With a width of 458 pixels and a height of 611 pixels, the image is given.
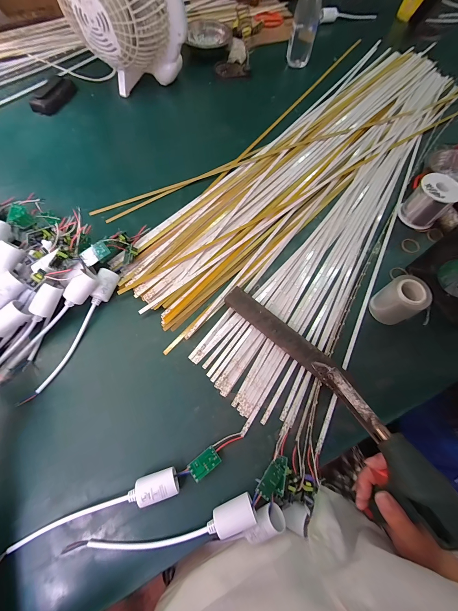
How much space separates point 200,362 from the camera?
0.36m

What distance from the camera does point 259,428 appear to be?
0.33m

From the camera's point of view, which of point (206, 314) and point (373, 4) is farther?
point (373, 4)

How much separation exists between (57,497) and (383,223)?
0.63 meters

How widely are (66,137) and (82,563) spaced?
71.1 cm

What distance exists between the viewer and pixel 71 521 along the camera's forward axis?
11.28 inches

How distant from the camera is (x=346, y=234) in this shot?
0.46m

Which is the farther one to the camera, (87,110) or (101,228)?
(87,110)

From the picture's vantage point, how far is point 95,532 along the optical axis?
0.28m

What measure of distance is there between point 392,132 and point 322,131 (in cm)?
15.5

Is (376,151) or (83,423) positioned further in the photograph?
(376,151)

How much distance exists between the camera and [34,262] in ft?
1.15

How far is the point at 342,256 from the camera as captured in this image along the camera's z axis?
1.437ft

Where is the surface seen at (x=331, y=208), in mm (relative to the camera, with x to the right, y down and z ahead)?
(191, -181, 478)

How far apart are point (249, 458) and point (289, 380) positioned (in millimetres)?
111

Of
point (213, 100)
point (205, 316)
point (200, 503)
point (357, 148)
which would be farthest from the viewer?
point (213, 100)

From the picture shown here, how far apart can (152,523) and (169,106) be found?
782 millimetres

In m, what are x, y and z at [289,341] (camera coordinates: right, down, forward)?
(0.084, 0.050, 0.359)

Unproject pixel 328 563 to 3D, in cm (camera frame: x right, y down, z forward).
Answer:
(10.0, 26.0, 25.8)

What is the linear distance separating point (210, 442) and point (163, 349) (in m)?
0.14

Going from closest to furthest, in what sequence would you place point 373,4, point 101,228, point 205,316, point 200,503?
point 200,503, point 205,316, point 101,228, point 373,4

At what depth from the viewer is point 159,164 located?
555mm

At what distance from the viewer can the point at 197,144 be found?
1.866 ft
